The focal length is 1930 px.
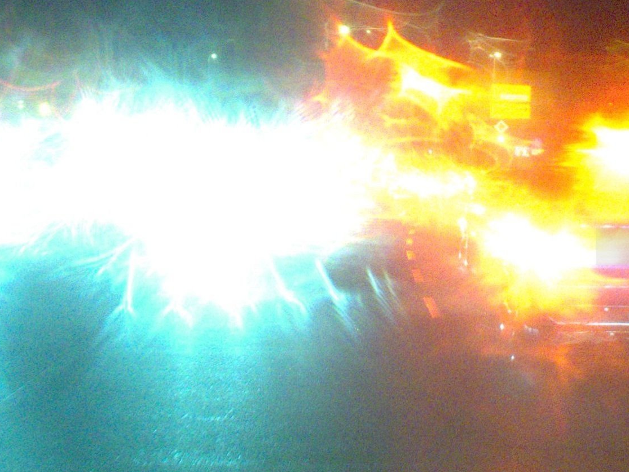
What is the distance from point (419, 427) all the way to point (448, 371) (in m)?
3.21

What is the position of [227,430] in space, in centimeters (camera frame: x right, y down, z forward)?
(-51, 112, 1127)

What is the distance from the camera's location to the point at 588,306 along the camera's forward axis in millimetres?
12731

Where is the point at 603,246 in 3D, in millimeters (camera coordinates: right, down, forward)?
(1915, 70, 12759)

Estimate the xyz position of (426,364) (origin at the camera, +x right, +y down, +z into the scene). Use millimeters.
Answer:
(858, 980, 14850)

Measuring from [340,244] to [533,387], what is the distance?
3465cm

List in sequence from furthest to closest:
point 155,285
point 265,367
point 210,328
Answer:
point 155,285 > point 210,328 > point 265,367

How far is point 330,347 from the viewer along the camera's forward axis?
16209 mm

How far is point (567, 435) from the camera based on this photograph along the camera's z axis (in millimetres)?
11708

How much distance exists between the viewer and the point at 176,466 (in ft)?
32.7

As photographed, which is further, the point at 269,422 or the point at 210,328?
the point at 210,328

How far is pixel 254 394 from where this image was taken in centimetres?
1311

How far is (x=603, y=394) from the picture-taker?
1279 centimetres

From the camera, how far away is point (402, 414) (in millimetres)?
12129

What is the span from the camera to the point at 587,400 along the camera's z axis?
41.9ft

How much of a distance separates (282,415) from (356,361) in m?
3.28

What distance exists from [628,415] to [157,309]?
27.6ft

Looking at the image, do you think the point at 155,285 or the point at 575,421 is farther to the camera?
the point at 155,285

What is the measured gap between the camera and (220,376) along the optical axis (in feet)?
45.7

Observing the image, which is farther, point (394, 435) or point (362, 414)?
point (362, 414)

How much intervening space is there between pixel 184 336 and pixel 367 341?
5.52 ft

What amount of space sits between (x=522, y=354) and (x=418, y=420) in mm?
1312

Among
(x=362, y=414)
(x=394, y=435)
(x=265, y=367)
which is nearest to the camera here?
(x=394, y=435)
